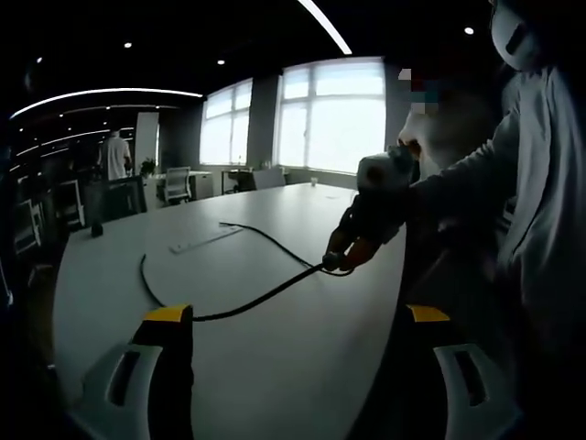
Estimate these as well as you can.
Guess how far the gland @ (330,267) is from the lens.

The depth of the gland @ (330,267) is 211mm.

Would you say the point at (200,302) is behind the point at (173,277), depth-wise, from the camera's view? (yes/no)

No

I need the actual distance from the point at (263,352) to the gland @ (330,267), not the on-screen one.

The distance of the point at (263,352) from the gland @ (330,267) is about 174mm.

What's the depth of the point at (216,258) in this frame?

From the viewpoint of this photo, the point at (216,258) is 501mm away.

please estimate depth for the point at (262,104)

Seen from the camera, the point at (262,104) lies at a depth of 2948mm.

